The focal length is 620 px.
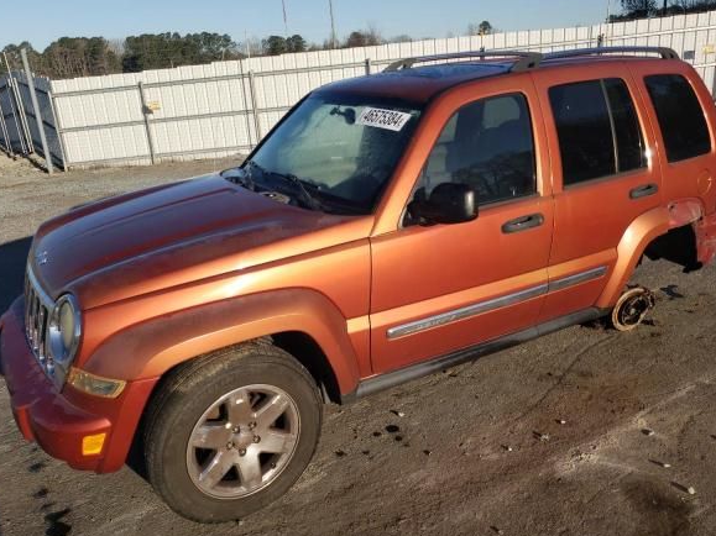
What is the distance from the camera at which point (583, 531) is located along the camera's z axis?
2.71m

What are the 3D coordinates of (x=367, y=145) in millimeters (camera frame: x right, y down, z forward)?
(53, -658, 3342)

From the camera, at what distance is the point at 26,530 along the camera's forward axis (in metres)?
2.88

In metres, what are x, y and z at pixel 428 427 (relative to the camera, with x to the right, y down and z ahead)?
(0.40, 0.91, 3.55)

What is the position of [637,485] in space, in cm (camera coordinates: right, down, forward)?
(134, 105, 298)

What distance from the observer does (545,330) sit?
378 centimetres

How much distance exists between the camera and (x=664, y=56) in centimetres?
439

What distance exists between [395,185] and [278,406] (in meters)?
1.19

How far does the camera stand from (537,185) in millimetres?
3452

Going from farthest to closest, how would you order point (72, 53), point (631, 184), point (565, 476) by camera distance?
1. point (72, 53)
2. point (631, 184)
3. point (565, 476)

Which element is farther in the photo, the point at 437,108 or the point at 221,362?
the point at 437,108

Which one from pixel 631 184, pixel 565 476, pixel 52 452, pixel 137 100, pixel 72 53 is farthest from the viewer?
pixel 72 53

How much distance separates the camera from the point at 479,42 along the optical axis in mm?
15883

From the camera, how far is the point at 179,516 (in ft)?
9.61

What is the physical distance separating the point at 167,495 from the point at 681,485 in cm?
239

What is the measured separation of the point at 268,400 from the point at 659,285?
402cm

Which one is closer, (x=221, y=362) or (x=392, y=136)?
(x=221, y=362)

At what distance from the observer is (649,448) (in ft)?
10.7

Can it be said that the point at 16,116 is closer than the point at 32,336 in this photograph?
No

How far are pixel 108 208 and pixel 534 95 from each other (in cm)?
255

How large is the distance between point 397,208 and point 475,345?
3.33 feet

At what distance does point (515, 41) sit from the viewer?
15918 millimetres

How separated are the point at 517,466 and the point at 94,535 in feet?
6.76
